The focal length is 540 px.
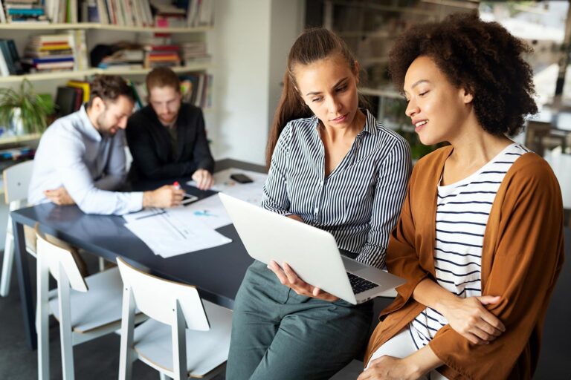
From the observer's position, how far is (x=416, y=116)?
1256 mm

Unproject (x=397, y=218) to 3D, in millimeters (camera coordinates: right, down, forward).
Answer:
(315, 81, 1533)

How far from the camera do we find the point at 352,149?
1554 millimetres

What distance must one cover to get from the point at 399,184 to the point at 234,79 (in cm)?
354

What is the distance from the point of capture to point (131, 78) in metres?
4.34

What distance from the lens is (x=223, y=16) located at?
476 cm

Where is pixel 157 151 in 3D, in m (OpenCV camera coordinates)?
(-0.68, -0.21, 2.90)

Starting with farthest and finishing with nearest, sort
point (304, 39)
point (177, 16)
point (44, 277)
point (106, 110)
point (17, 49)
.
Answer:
point (177, 16), point (17, 49), point (106, 110), point (44, 277), point (304, 39)

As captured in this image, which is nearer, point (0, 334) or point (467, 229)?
point (467, 229)

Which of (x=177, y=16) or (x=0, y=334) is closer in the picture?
(x=0, y=334)

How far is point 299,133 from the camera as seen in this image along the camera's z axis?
1.67 m

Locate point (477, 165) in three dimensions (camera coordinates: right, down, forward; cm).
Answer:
(45, -6, 126)

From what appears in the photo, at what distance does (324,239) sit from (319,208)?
45 cm

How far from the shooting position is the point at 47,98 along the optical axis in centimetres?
362

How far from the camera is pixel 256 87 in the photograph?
186 inches

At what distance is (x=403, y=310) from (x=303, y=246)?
352mm

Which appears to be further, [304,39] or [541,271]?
[304,39]

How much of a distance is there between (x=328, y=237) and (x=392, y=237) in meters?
0.39

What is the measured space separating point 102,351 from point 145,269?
973 millimetres

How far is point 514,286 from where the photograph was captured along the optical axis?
1.15m

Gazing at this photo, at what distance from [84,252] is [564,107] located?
3.78m

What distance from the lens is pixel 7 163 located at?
3479 millimetres

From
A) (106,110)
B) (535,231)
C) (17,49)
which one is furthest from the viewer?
(17,49)
